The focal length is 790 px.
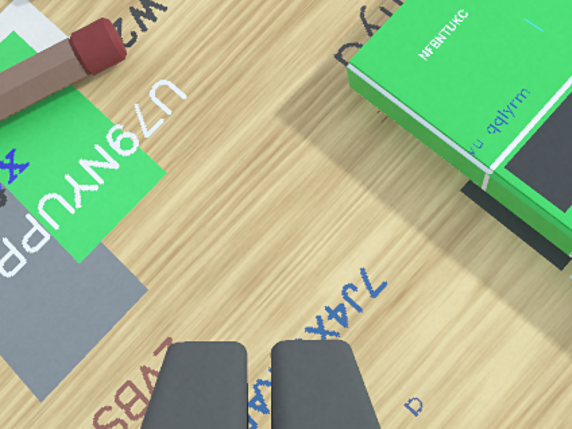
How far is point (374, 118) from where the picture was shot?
16.2cm

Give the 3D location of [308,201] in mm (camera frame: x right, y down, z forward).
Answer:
(4, -3, 160)

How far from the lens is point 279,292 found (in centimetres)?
15.6

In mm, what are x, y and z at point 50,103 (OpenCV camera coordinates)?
(-52, -25, 175)

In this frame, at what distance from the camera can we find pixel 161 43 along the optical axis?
0.572ft

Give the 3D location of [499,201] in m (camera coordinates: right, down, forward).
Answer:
(0.041, -0.002, 0.153)

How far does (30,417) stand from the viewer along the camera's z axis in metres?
0.16

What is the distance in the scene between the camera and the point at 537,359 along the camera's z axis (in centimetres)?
14.5

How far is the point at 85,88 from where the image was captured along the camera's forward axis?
0.17 meters

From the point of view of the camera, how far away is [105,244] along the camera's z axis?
164 mm

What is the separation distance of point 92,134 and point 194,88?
0.080 feet

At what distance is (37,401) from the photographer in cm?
15.7

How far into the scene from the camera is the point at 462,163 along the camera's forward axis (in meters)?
0.15
